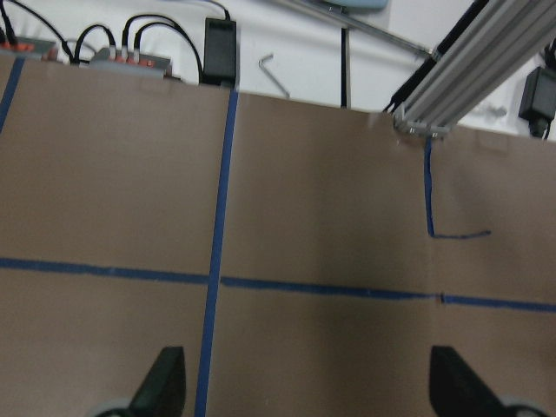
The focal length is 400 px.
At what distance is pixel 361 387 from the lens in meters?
0.405

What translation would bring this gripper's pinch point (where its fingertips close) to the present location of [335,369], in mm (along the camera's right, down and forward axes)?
(44, 103, 245)

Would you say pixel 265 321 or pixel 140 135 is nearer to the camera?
pixel 265 321

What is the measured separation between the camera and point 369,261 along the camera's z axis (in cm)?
45.1

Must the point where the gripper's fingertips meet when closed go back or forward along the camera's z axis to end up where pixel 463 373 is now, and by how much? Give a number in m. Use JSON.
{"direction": "back", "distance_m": 0.037}

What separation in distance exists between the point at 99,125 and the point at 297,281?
0.275m

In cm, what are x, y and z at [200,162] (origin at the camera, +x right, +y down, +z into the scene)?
(-8.9, -5.3, 45.0)

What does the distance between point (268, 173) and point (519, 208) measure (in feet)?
1.073

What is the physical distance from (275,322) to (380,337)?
0.373ft

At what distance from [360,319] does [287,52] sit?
41.1 cm

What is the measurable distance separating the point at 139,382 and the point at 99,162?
8.93 inches

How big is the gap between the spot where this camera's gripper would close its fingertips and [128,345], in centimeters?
27.5

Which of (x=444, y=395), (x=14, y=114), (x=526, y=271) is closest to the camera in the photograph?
(x=444, y=395)

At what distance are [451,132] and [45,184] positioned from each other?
48.5cm

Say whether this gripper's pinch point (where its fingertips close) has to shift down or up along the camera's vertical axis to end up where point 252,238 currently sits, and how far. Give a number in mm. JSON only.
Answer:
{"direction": "up", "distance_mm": 27}

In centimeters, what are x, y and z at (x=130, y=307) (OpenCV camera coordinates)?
(-14.4, 9.3, 38.8)

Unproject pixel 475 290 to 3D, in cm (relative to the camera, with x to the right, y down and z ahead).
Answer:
(22.5, 9.3, 46.4)

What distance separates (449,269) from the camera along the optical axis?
467 mm

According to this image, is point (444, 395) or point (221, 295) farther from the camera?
point (221, 295)

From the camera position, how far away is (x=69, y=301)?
37.9 cm

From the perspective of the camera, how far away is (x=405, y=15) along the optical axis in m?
0.700

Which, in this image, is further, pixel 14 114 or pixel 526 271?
pixel 526 271

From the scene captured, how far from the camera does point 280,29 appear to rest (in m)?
0.630

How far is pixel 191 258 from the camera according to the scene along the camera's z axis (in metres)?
0.414

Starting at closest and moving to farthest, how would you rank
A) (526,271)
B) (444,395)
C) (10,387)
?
(444,395) < (10,387) < (526,271)

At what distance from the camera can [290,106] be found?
0.496 metres

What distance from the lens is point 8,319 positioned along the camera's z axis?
1.196 feet
